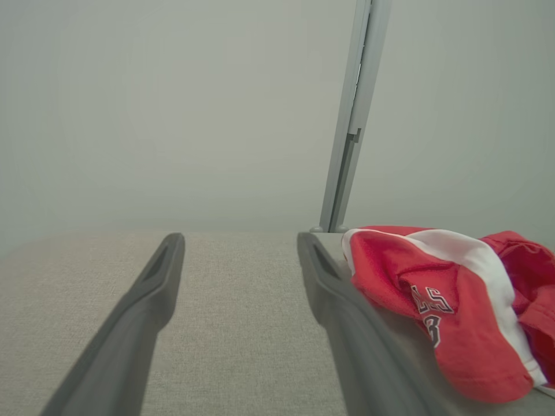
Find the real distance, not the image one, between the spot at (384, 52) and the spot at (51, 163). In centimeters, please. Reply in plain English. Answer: Straight-line distance, the spot at (384, 52) to the spot at (51, 163): 80 cm.
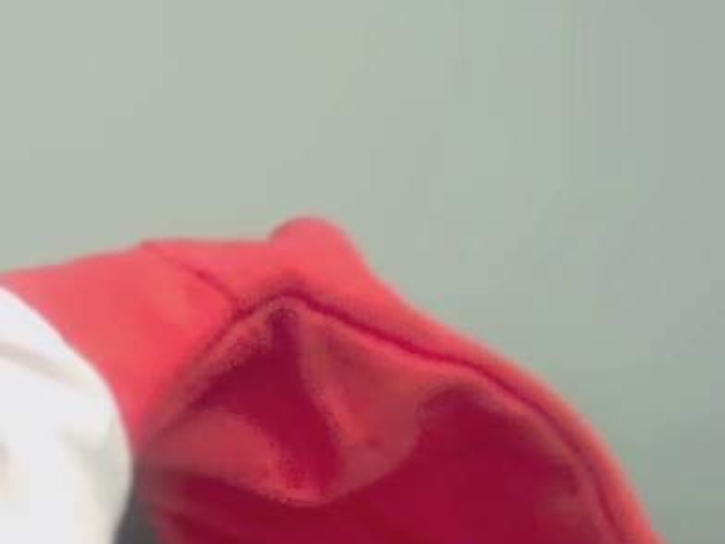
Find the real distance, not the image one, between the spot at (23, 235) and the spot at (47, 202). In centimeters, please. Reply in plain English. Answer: Straight-line distance, the spot at (23, 235) to the spot at (47, 202): 3 cm.
